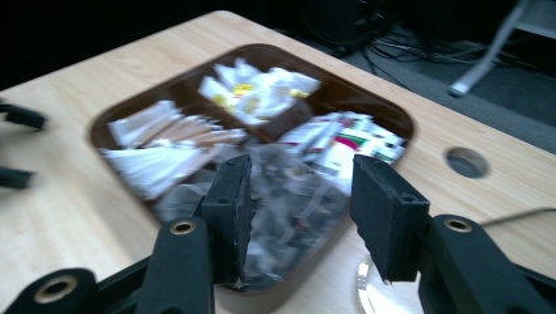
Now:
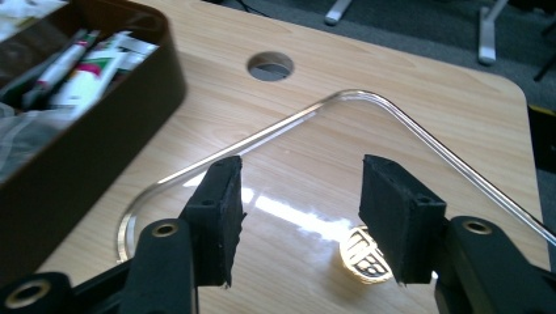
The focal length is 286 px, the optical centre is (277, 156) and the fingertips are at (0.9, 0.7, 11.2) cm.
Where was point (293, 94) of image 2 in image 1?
[493, 197]
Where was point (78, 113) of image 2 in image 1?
[341, 177]
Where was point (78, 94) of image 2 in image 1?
[339, 162]
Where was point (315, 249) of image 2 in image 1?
out of view
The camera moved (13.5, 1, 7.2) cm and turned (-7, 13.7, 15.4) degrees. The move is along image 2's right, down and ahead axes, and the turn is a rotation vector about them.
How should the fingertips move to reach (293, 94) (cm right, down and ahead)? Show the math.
Same point in image 1: (493, 197)
Lens distortion: small
Corrected for the turn = (493, 197) rotated by (7, -13.7, -15.4) degrees = (400, 116)
Shift in x = 400 - 293 = 107 px
Pixels from centre = 400 - 277 = 123 px
Depth = (focal length * move right - pixels from centre * move ahead) / shift = (286 * 13.5 - 123 * 7.2) / 107 = (3861 - 885.6) / 107 = 2975.4 / 107 = 27.8 cm
Right of the camera = (x - centre x) * depth / focal length = (293 - 277) * 27.8 / 286 = 1.6 cm
Down from the camera = (y - centre y) * depth / focal length = (94 - 156) * 27.8 / 286 = -6.0 cm
Offset = (right, down, depth) - fingertips = (1.6, -6.0, 27.8) - (0.9, 0.7, 11.2) = (0.7, -6.7, 16.6) cm
Would the fingertips close on that exact spot? no
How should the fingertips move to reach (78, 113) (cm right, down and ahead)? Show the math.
Same point in image 1: (341, 177)
Lens distortion: small
Corrected for the turn = (341, 177) rotated by (7, -13.7, -15.4) degrees = (271, 134)
Shift in x = 271 - 78 = 193 px
Pixels from centre = 271 - 277 = -6 px
Depth = (focal length * move right - pixels from centre * move ahead) / shift = (286 * 13.5 - (-6) * 7.2) / 193 = (3861 - (-43.2)) / 193 = 3904.2 / 193 = 20.2 cm
Right of the camera ≈ -14.2 cm
Down from the camera ≈ -3.1 cm
Offset = (right, down, depth) - fingertips = (-14.2, -3.1, 20.2) - (0.9, 0.7, 11.2) = (-15.1, -3.8, 9.0) cm
Would the fingertips close on that exact spot? no
